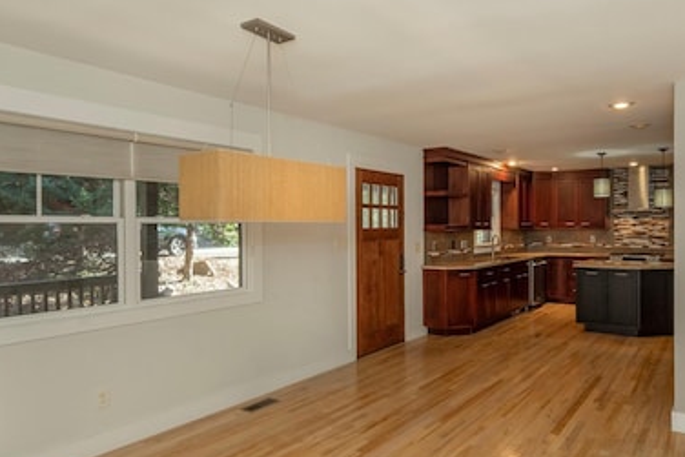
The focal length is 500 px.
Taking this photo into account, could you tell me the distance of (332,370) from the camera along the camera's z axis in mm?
5081

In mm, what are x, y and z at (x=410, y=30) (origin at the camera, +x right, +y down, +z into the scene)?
(361, -1005, 2526)

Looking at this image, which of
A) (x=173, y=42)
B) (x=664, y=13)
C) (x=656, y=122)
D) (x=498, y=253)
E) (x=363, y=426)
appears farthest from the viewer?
(x=498, y=253)

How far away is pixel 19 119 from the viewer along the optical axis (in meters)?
3.13

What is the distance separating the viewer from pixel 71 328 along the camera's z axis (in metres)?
3.36

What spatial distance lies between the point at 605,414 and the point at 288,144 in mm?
3460

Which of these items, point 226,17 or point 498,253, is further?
point 498,253

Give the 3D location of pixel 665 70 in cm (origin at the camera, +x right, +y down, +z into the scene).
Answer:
(209, -102, 296)

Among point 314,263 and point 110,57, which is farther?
point 314,263

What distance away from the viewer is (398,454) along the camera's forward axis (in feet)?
10.4

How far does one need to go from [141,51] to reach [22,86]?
0.67 metres

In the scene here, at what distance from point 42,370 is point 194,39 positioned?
2.10m

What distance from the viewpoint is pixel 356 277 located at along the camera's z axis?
544 cm

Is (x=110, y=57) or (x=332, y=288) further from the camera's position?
(x=332, y=288)

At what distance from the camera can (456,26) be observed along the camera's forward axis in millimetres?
2440

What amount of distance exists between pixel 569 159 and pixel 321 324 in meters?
4.84

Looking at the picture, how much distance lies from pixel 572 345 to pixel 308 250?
131 inches

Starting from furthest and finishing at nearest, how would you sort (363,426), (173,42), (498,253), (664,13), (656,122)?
(498,253) → (656,122) → (363,426) → (173,42) → (664,13)

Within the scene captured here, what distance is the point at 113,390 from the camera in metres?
3.55

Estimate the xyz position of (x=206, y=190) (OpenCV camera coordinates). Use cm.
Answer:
(-61, -18, 249)

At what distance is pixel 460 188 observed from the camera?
22.2 feet

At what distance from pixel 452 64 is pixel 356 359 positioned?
3.43 metres

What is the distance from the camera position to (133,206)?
3679 millimetres
